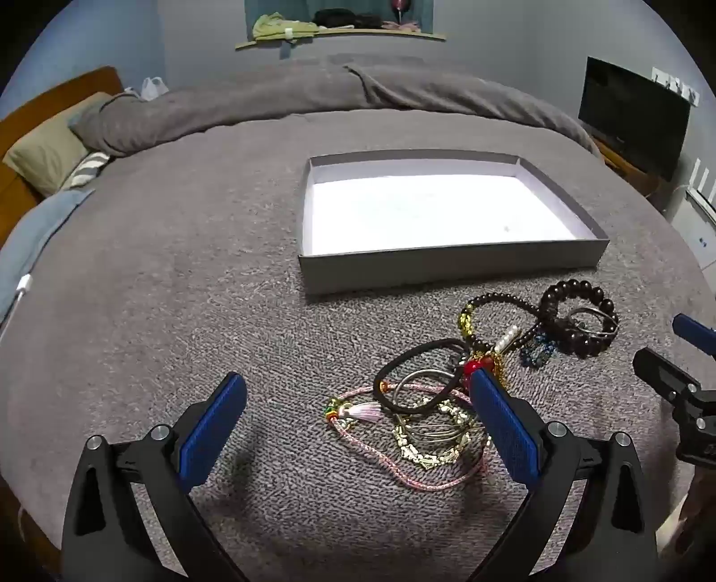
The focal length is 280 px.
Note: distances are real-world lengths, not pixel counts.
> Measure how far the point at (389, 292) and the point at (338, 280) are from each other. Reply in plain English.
Straight-line distance, the point at (389, 292) to the point at (338, 280): 3.8 cm.
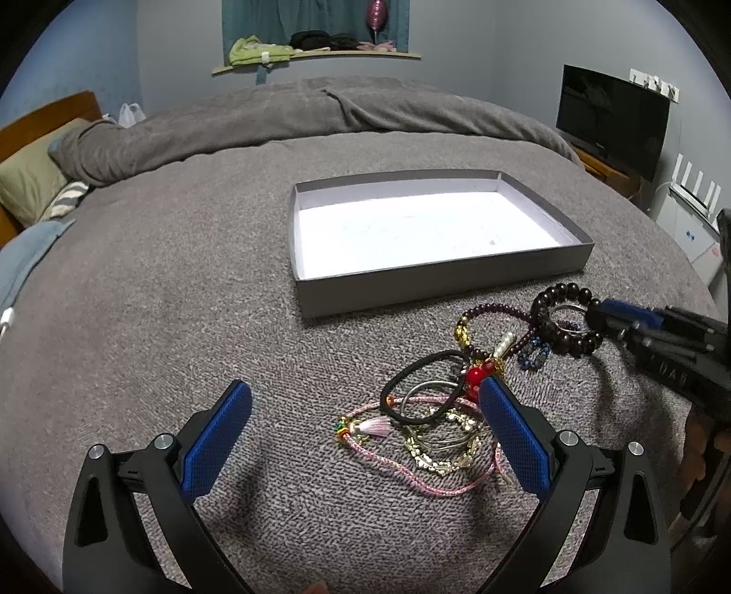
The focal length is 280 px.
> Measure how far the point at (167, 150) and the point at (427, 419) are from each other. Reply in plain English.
Straight-line distance, the point at (167, 150) to the point at (427, 419): 90.7 cm.
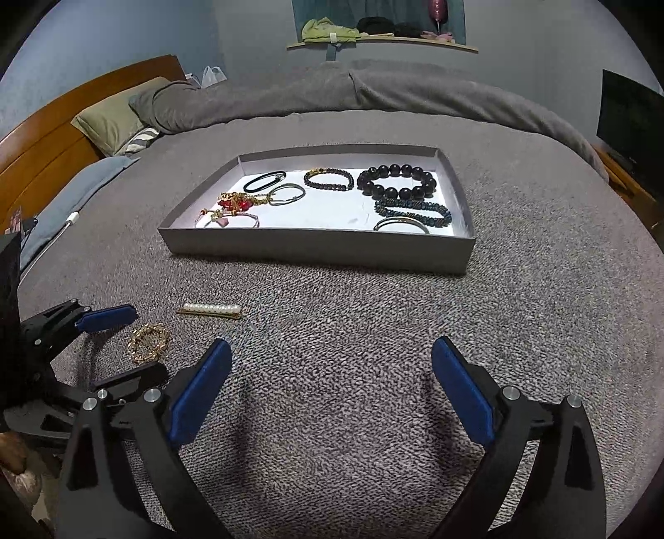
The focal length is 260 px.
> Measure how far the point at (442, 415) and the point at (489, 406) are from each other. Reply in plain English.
Straight-line distance, the point at (442, 415) to the point at (489, 406): 6.5 cm.
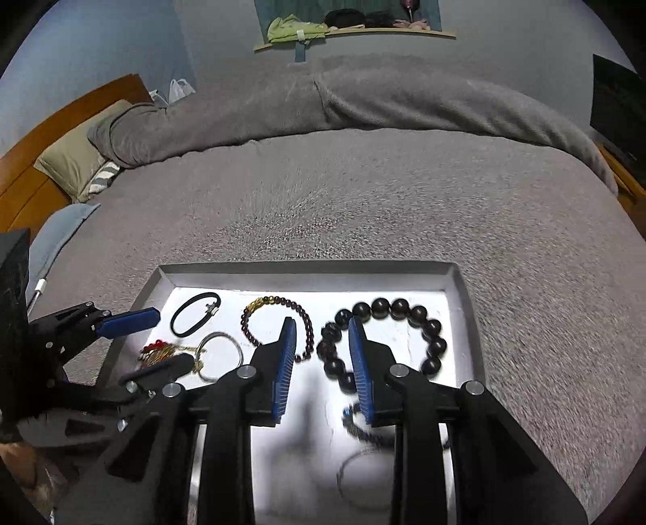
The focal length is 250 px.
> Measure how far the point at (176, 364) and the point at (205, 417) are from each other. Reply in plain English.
Straight-line distance, the point at (176, 364) to the point at (205, 417): 8.6 cm.
